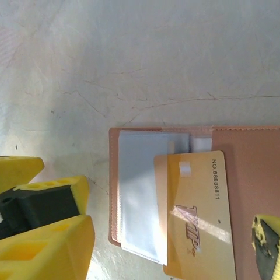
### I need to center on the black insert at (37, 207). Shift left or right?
Left

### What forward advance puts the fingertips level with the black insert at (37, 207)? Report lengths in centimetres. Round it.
Around 6 cm

